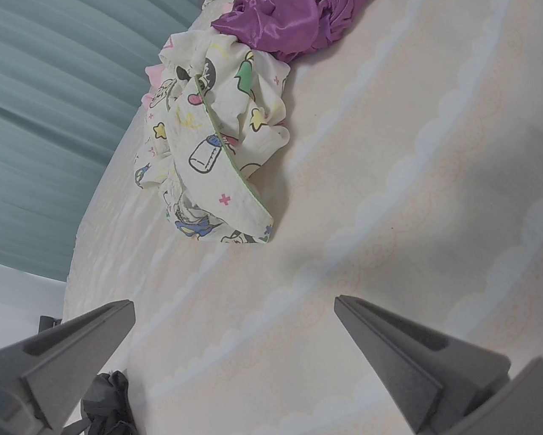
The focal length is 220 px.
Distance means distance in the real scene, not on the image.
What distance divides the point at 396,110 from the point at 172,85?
0.796 feet

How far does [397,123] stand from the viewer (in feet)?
0.430

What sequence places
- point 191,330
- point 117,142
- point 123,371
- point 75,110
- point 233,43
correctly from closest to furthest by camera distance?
point 233,43 < point 191,330 < point 123,371 < point 75,110 < point 117,142

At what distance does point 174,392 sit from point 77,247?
52.11 inches

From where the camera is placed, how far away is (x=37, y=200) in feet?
3.778

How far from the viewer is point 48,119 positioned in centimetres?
87.0

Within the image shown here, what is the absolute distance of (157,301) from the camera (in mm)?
247

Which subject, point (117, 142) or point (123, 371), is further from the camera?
point (117, 142)

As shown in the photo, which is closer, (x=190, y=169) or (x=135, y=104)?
(x=190, y=169)

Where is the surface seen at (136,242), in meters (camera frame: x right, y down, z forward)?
(-0.237, 0.049, 0.345)

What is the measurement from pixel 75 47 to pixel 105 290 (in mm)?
1411

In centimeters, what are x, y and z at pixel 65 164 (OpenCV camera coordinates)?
(-148.2, -35.9, 112.1)

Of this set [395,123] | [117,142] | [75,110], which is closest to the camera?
[395,123]

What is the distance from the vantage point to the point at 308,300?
14.1 centimetres

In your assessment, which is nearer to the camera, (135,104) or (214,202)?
(214,202)

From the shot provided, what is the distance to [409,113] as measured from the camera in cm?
12.7

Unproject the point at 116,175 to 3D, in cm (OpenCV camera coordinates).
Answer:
(-58.4, -15.1, 69.2)

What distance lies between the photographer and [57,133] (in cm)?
96.4

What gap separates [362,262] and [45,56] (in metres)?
1.720

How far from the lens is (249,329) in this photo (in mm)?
160

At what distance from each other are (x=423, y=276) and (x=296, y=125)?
150 millimetres

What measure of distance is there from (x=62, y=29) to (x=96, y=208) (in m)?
1.112

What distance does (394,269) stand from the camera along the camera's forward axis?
116 millimetres
